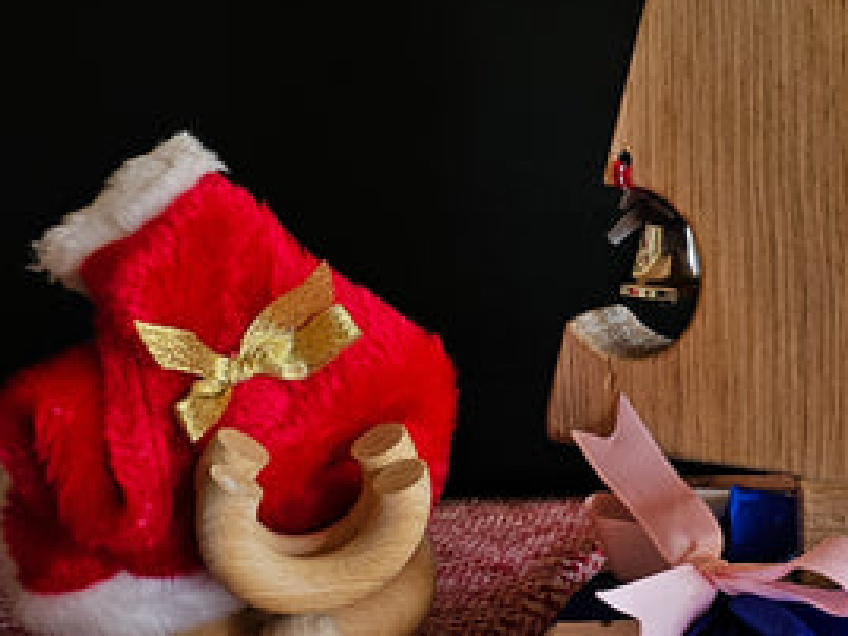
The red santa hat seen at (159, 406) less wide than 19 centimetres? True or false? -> true
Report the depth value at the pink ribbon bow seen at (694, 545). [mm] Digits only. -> 609
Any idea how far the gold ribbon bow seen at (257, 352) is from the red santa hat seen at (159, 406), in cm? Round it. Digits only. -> 3
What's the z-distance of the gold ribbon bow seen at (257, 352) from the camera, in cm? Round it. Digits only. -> 60
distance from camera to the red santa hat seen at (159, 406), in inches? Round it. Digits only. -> 23
